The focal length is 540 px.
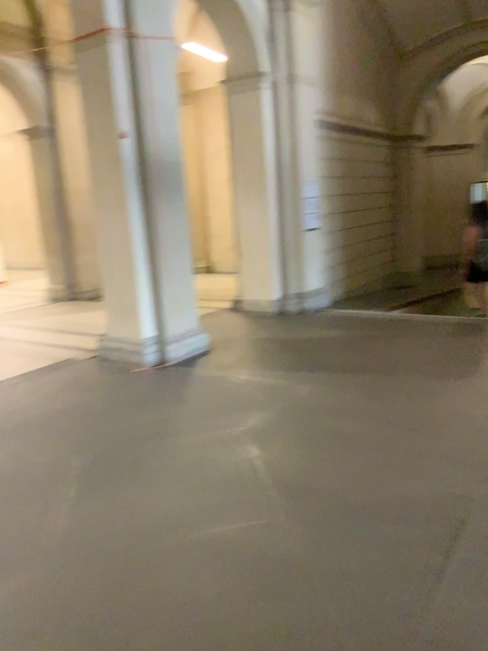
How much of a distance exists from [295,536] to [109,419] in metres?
2.09

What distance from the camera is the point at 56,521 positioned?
2855 millimetres

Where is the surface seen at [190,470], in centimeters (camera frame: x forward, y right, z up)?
(331, -32, -93)

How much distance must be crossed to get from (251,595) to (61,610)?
0.78 metres

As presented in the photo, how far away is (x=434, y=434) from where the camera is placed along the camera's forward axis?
3551 mm

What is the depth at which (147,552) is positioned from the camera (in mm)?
2537

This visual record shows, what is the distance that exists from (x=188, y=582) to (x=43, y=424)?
2337 millimetres

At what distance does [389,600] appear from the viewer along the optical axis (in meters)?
2.13

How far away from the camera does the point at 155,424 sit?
404 centimetres

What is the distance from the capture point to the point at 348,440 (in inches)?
140

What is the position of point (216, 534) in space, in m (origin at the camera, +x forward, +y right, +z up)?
(2.64, -0.13, -1.05)

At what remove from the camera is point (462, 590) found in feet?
7.07

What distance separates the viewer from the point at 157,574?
2373 mm

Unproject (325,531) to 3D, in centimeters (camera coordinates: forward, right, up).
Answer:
(259, 40, -102)

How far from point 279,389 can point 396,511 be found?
1.98 metres

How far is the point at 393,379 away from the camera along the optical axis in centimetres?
466
